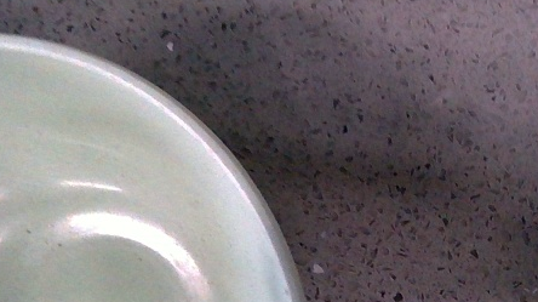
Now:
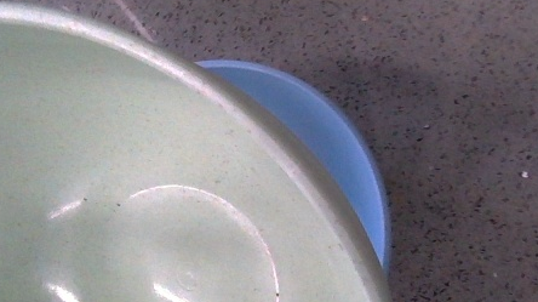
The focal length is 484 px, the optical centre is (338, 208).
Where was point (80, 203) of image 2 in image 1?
out of view
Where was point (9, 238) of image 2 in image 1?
out of view
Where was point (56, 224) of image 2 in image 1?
out of view
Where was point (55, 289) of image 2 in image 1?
out of view
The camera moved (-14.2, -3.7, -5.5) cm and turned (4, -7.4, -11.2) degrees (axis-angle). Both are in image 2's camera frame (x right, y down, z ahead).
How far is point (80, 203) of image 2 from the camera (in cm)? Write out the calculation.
In image 1: out of view, so can't triangulate
Estimated depth ≈ 13.6 cm
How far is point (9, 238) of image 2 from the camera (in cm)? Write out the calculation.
In image 1: out of view, so can't triangulate
Estimated depth ≈ 13.5 cm
